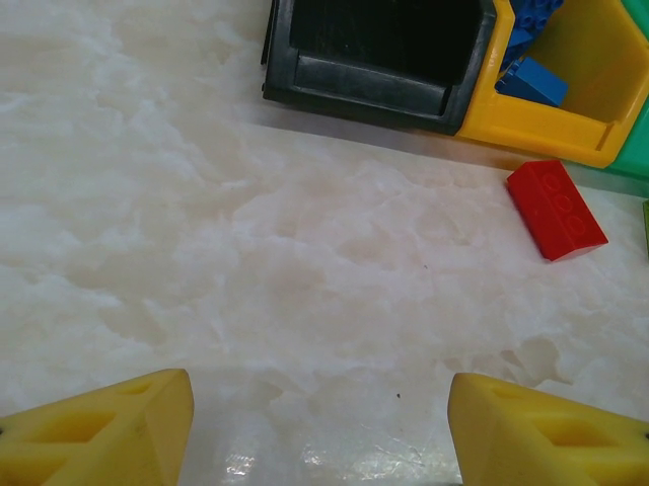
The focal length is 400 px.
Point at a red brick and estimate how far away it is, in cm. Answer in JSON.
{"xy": [556, 208], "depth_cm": 24.7}
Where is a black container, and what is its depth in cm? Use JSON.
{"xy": [375, 51], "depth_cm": 29.7}
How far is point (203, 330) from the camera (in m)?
0.18
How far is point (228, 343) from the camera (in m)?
0.18
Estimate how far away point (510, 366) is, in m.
0.21
